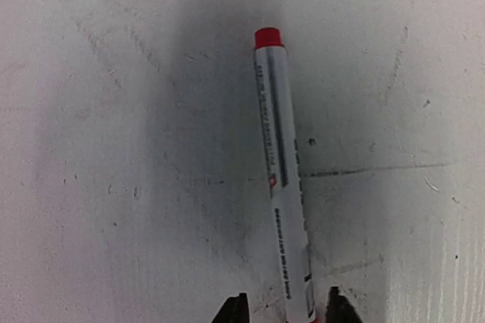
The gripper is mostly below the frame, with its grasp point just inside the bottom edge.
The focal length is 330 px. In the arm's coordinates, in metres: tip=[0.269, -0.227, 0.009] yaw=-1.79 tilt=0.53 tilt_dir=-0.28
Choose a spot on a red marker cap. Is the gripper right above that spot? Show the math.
Red marker cap: pixel (269, 35)
Where the gripper would land: (290, 298)
Gap right in the image ≈ -0.008 m
Gap up in the image ≈ 0.091 m
Image right, in the arm's axes = (cos(yaw), sin(yaw)) = (cos(-1.79), sin(-1.79)) = (-0.217, -0.976)
Image up, in the arm's axes = (-sin(yaw), cos(yaw)) = (0.976, -0.217)
Move = gap right * image right + gap up * image up = -0.008 * (-0.217, -0.976) + 0.091 * (0.976, -0.217) = (0.091, -0.012) m
New position = tip + move = (0.269, -0.227) + (0.091, -0.012) = (0.360, -0.239) m
Length of the move = sqrt(0.091^2 + (-0.012)^2) = 0.092 m
Lined up (within 0.02 m)? 0.092 >= 0.02, so no
